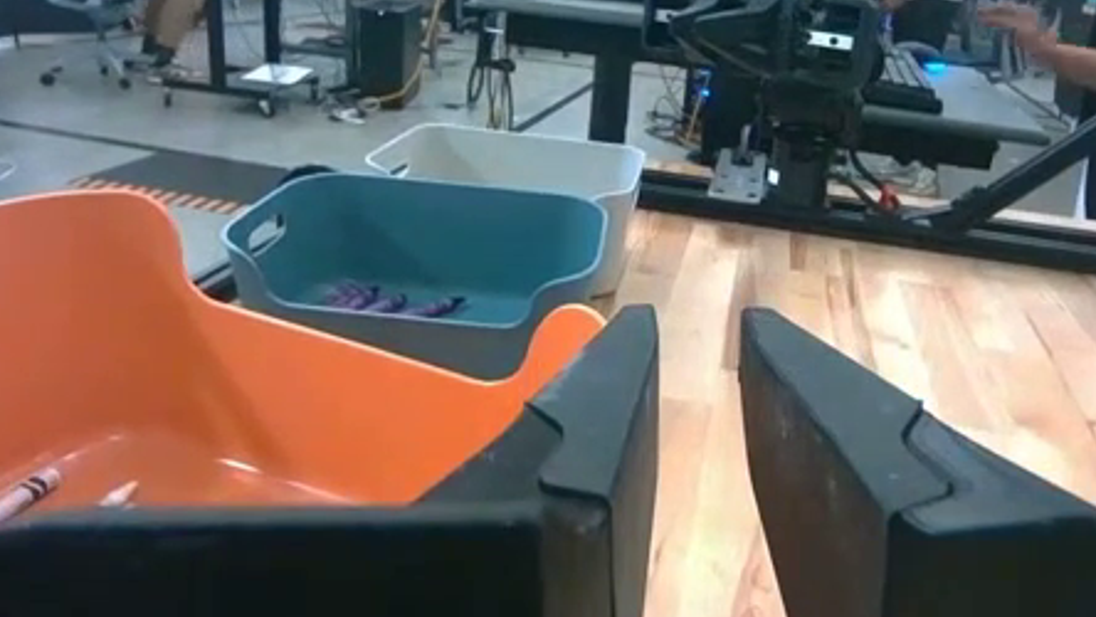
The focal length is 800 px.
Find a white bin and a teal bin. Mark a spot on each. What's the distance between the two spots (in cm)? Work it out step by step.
White bin: pixel (443, 154), depth ≈ 67.7 cm
Teal bin: pixel (487, 245), depth ≈ 53.9 cm
Difference across the image ≈ 9.3 cm
Depth difference = 67.7 − 53.9 = 13.8 cm
Straight-line distance = √(difference across the image² + depth difference²) = √(9.3² + 13.8²) = 16.6 cm
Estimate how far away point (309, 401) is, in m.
0.341
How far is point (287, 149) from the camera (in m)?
3.514
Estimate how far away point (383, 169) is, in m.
0.600
